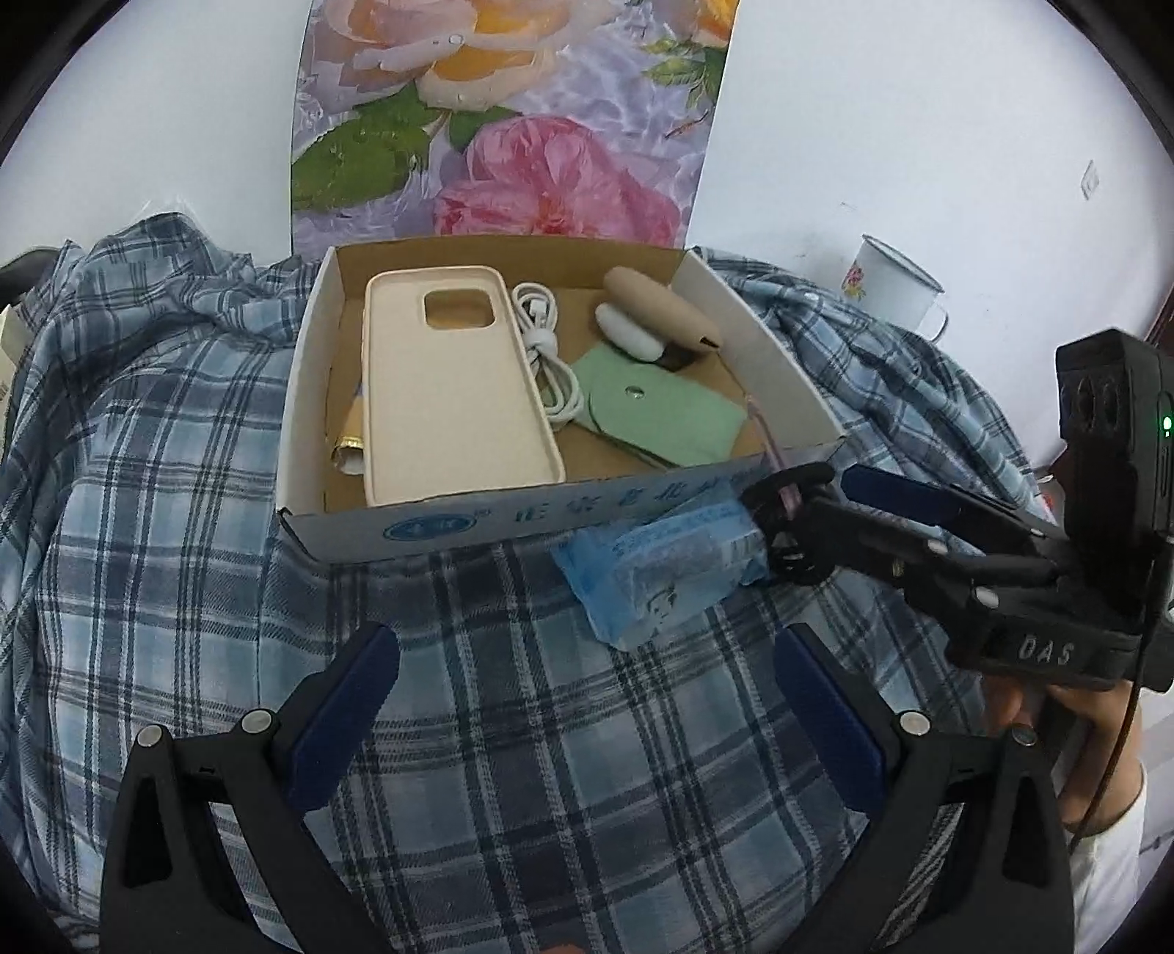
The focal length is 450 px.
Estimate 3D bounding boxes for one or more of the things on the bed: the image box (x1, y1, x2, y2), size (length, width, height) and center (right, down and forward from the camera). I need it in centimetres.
1. blue tissue pack: [553, 482, 768, 652], [6.7, 4.0, 3.2], [2.7, 3.2, 15.4] cm

